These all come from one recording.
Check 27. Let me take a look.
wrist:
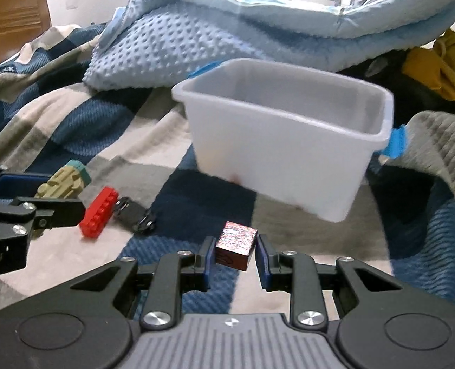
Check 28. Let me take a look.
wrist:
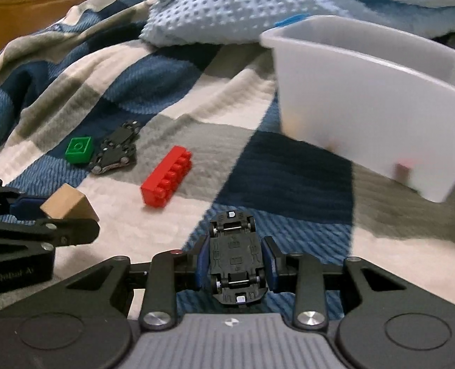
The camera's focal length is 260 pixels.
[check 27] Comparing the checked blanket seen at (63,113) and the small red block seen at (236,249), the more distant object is the checked blanket.
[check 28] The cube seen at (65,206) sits 15.4 cm from the camera.
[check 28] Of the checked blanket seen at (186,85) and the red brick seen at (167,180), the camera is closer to the red brick.
